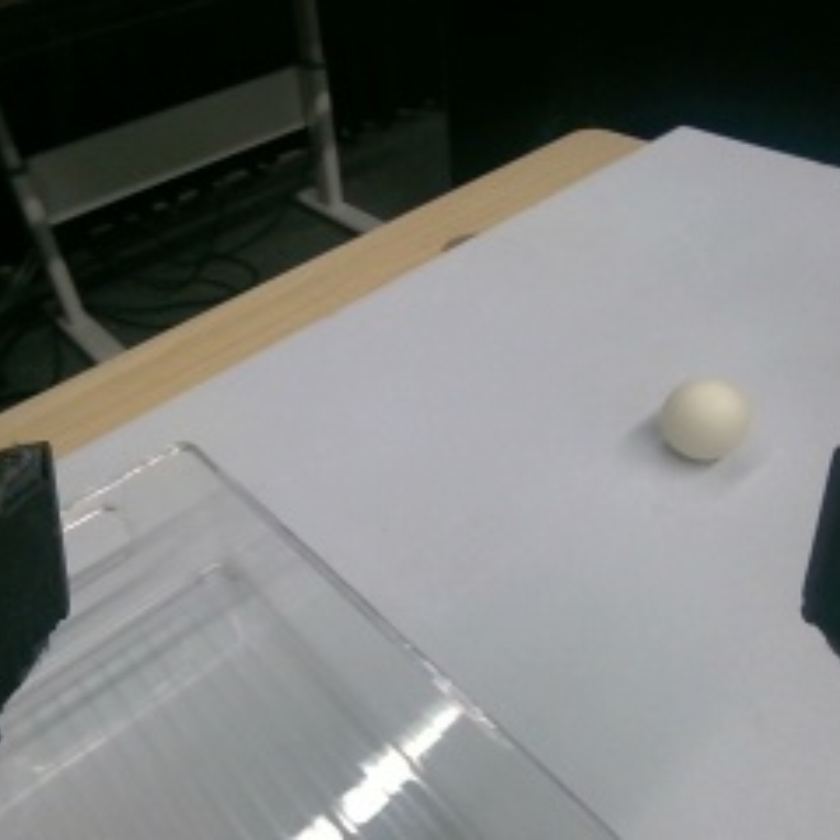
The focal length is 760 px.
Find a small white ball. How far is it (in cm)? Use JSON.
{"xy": [705, 411], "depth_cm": 36.0}
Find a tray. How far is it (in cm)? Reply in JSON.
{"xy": [229, 708], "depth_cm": 30.8}
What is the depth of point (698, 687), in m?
0.30
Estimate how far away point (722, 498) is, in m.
0.37
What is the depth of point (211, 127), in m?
1.82
